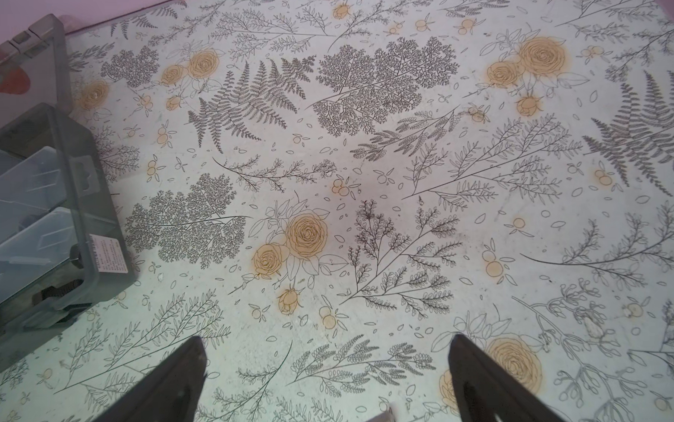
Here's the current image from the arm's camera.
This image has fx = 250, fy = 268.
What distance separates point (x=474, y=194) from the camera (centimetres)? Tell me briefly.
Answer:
Point (x=474, y=194) appears at a camera distance of 22.6 cm.
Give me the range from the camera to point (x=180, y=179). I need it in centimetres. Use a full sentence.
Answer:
Seen from the camera, point (x=180, y=179) lies at a depth of 26.1 cm.
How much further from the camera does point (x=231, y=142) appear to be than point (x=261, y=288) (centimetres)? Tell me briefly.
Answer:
Relative to point (x=261, y=288), point (x=231, y=142) is further back by 4.3 cm.
